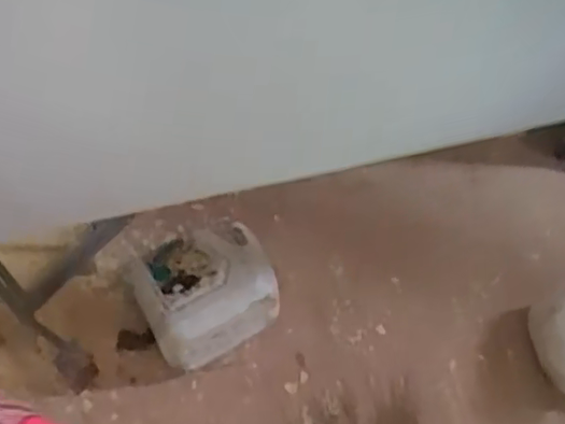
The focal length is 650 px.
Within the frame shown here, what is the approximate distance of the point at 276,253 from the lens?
0.918 metres

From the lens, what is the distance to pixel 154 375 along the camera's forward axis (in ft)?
2.581

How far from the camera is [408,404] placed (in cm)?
75.6

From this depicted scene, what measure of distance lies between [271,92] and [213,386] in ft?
1.447

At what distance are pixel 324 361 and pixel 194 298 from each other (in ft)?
0.584

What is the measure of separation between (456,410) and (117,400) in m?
0.396

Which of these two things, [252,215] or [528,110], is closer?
[528,110]

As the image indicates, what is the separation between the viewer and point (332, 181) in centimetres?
98.5

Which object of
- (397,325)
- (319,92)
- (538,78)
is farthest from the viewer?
(397,325)

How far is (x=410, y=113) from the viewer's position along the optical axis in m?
0.521

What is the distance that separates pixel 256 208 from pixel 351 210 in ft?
0.462

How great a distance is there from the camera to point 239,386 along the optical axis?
770mm

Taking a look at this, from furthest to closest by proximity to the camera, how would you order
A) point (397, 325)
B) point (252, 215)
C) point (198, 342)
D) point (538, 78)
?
point (252, 215) > point (397, 325) > point (198, 342) > point (538, 78)

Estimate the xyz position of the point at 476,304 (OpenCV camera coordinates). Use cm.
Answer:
(25.1, 11.9, 82.5)

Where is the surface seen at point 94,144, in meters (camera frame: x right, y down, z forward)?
(-0.141, -0.051, 0.493)

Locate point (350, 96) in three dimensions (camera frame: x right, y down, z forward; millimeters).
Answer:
(50, -86, 477)

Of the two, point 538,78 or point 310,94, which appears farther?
point 538,78

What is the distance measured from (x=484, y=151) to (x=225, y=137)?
2.085ft

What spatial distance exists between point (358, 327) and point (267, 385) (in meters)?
0.135

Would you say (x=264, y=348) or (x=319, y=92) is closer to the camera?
(x=319, y=92)

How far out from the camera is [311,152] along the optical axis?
539mm

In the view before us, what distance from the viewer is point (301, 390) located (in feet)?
2.502

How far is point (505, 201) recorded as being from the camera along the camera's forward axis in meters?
0.913
